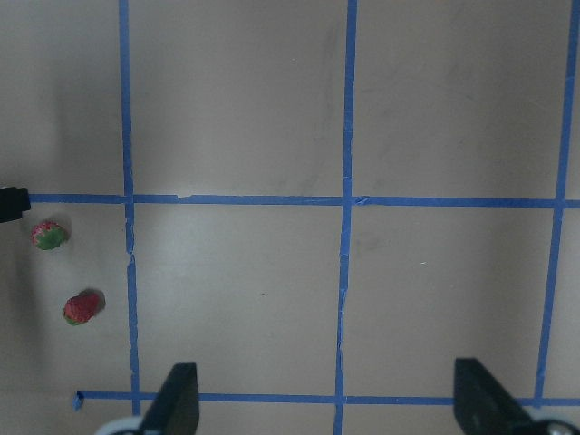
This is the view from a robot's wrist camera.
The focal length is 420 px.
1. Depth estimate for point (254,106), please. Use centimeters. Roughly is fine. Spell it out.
Forty-six centimetres.
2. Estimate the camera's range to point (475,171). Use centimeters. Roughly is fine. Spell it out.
Forty-six centimetres.
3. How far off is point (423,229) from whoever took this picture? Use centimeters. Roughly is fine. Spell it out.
Forty-seven centimetres.
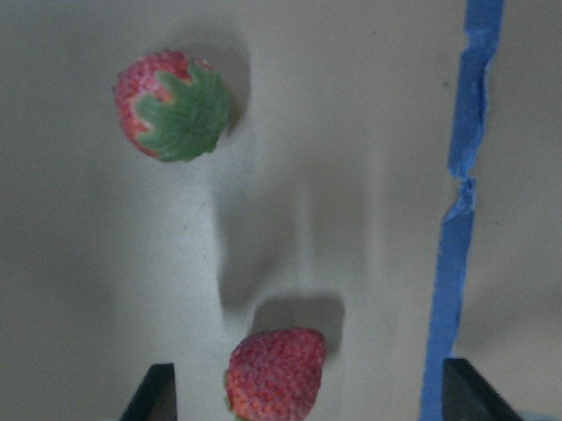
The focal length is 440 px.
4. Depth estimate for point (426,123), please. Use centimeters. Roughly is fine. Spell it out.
Thirteen centimetres.
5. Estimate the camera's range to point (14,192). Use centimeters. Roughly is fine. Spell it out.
Sixteen centimetres.
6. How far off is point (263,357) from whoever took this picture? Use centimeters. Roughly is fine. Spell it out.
Fourteen centimetres.
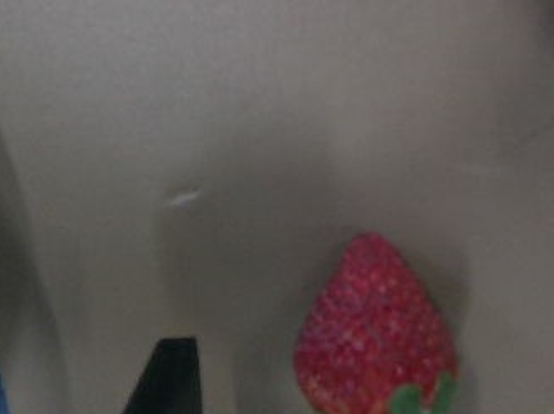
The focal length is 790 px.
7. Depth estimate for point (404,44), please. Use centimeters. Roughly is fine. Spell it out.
Fourteen centimetres.
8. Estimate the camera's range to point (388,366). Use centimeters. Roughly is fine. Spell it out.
Fourteen centimetres.
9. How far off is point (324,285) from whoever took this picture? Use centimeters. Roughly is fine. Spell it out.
Sixteen centimetres.
